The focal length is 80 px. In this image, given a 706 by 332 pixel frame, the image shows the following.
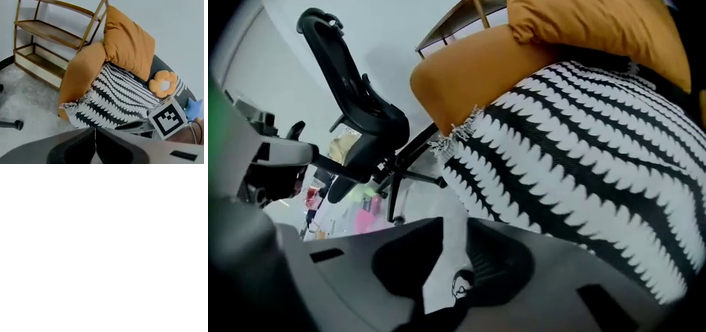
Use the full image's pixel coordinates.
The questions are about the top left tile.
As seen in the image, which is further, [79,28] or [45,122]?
[79,28]

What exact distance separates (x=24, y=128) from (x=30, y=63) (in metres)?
0.535

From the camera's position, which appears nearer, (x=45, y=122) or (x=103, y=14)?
(x=45, y=122)

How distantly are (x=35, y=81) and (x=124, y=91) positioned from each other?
774 millimetres

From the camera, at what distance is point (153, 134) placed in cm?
15.5

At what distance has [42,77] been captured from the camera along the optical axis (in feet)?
2.082

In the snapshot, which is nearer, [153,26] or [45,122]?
[45,122]

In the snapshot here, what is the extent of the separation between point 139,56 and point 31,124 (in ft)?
2.792

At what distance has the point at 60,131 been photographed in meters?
0.490

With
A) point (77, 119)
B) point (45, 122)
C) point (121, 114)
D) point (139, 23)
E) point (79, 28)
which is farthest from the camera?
point (79, 28)

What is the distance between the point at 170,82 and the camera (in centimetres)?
75.3

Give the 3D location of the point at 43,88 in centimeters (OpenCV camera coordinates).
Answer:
(-52.7, 5.3, 64.4)

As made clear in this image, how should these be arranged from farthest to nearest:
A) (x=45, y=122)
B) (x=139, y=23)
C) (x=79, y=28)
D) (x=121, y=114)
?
(x=79, y=28), (x=139, y=23), (x=45, y=122), (x=121, y=114)

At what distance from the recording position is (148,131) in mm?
163

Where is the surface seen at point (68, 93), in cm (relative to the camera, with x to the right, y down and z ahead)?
(-12.1, 4.1, 28.8)

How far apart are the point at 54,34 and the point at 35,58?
45.5 centimetres

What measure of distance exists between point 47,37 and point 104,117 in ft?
1.918

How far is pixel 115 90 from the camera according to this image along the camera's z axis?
0.469 metres

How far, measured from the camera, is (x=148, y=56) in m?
0.613

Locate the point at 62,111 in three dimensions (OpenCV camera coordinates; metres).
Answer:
(-0.193, 0.147, 0.369)

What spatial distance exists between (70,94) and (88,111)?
0.091 metres

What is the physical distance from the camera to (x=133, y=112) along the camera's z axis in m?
0.383

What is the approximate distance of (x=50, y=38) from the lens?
0.449 metres
